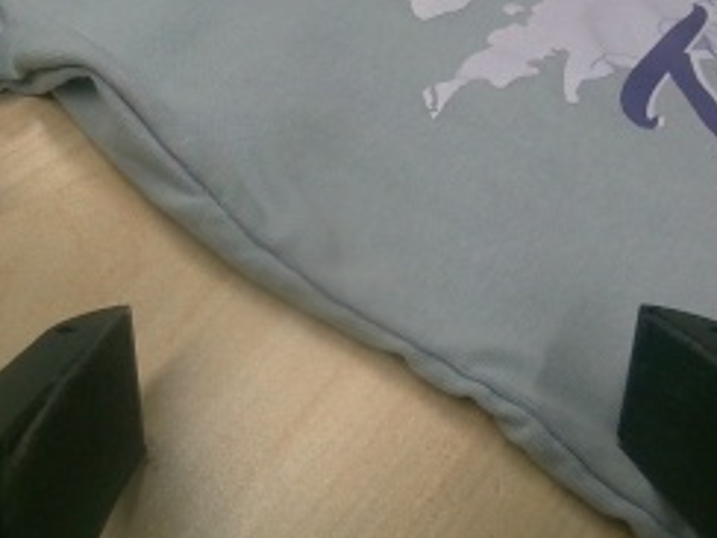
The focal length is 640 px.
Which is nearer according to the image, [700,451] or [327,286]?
[700,451]

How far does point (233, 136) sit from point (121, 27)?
4.4 cm

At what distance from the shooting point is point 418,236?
121 mm

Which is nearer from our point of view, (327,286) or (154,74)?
(327,286)

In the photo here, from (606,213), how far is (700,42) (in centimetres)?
5.8

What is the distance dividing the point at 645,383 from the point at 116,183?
0.333ft

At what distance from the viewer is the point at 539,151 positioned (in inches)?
5.23

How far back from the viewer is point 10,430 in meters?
0.059

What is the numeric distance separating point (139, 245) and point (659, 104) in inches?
4.42

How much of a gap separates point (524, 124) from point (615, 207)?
0.025 metres

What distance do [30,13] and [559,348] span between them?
136mm

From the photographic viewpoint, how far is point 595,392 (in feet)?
0.352

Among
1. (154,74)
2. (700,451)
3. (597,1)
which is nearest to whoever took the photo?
(700,451)

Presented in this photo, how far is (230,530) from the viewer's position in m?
0.094

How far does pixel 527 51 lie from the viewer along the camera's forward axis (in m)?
0.149

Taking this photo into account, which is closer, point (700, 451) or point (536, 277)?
point (700, 451)

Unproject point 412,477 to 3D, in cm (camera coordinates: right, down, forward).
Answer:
(0.8, 3.3, 10.0)

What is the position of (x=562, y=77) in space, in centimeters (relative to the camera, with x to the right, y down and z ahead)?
(4.4, -4.2, 14.4)

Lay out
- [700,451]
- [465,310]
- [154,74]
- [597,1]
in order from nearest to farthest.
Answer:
[700,451], [465,310], [154,74], [597,1]

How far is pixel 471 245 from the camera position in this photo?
12.0cm

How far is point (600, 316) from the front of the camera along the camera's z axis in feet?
0.375

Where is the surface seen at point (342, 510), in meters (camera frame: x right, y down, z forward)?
(-0.003, 0.037, 0.096)

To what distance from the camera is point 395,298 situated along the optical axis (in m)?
0.114
